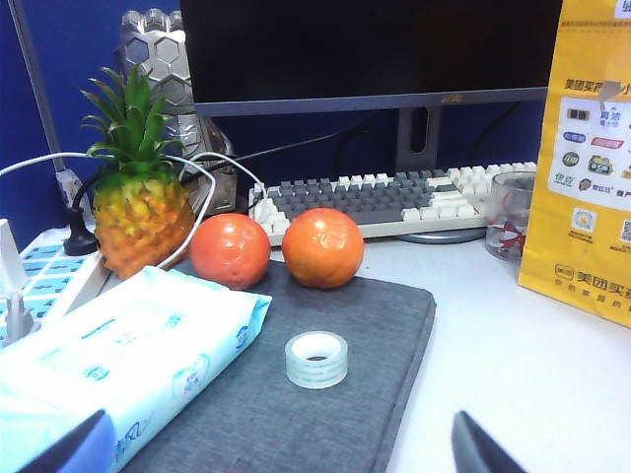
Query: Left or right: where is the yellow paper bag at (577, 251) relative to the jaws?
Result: right
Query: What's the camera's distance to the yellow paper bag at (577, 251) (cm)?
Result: 41.8 cm
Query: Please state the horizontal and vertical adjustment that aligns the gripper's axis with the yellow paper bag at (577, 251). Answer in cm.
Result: right 24.2 cm, then down 13.5 cm
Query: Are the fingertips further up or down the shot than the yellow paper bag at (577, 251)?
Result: down
